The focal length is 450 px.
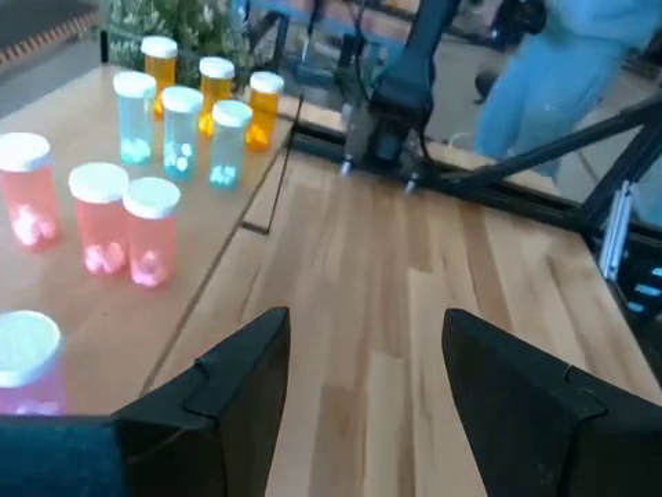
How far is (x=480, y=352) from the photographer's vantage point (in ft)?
0.283

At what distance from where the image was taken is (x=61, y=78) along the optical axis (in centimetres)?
236.5

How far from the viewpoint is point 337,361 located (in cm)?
43.8

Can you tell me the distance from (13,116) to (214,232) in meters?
0.190

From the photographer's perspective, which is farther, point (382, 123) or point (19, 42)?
point (19, 42)

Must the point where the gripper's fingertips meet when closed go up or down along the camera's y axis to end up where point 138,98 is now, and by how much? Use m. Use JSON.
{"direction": "up", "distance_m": 0.123}

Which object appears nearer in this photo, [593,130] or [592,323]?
[592,323]

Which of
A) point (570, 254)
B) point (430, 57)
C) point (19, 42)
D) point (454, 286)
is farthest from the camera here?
point (19, 42)

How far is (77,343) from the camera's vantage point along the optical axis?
0.726 ft

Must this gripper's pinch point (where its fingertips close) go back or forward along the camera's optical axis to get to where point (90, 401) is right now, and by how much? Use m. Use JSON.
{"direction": "forward", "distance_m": 0.093}

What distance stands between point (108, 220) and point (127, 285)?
44 mm

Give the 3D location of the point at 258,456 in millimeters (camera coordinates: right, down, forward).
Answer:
(-12, 34, 74)

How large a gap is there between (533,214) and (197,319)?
0.576 meters

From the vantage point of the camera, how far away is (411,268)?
571mm

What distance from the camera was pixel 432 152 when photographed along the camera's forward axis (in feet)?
2.479

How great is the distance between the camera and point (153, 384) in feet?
0.757

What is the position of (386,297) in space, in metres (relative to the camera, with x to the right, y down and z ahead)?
(0.065, 0.057, 0.519)

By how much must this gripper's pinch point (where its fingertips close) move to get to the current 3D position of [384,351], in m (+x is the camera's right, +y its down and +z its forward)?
(0.044, 0.086, 0.352)

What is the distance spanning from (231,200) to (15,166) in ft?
0.474

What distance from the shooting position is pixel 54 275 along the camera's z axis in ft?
0.812

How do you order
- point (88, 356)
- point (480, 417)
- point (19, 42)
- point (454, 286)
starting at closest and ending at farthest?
point (480, 417) < point (88, 356) < point (454, 286) < point (19, 42)

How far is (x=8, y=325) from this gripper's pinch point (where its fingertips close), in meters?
0.132

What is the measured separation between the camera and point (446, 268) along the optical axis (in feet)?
1.932

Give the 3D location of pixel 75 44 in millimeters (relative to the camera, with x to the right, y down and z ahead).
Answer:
(-1540, -1224, 2682)

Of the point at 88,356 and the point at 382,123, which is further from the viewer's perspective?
the point at 382,123

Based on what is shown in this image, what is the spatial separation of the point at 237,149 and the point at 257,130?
64 millimetres

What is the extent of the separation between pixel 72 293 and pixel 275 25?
253.3 centimetres
